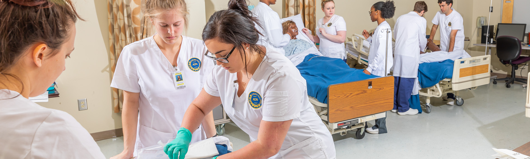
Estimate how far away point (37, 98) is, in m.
2.264
